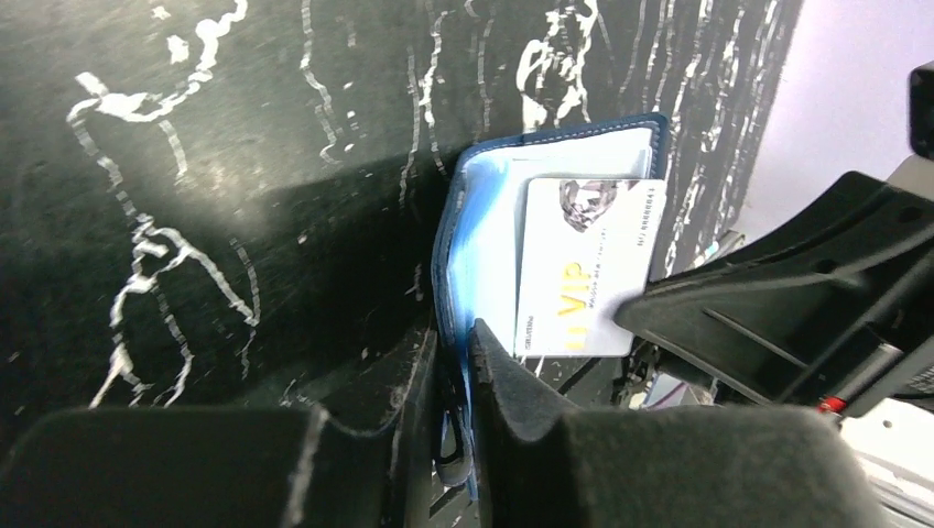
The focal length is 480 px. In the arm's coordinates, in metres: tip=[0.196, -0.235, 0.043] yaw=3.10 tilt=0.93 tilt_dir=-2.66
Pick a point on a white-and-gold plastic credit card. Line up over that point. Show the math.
White-and-gold plastic credit card: at (589, 275)
Going straight down, the gripper lands at: (385, 293)
Error right in the picture ≈ 0.077 m
Error up in the picture ≈ -0.010 m (as if seen from straight overhead; perspective puts the point's pixel above the landing spot)
Picture right, in the arm's axes = (cos(yaw), sin(yaw)) = (cos(3.10), sin(3.10)) = (-0.999, 0.042)
Picture up, in the arm's axes = (-sin(yaw), cos(yaw)) = (-0.042, -0.999)
Move = error right × picture right + error up × picture up = 0.077 × (-0.999, 0.042) + (-0.010) × (-0.042, -0.999) = (-0.077, 0.013) m
Goal = tip + move = (0.196, -0.235) + (-0.077, 0.013) = (0.119, -0.222) m
Length of the move = √((-0.077)² + 0.013²) = 0.078 m
Lined up before the move (within 0.02 m)? 0.078 ≥ 0.02, so no
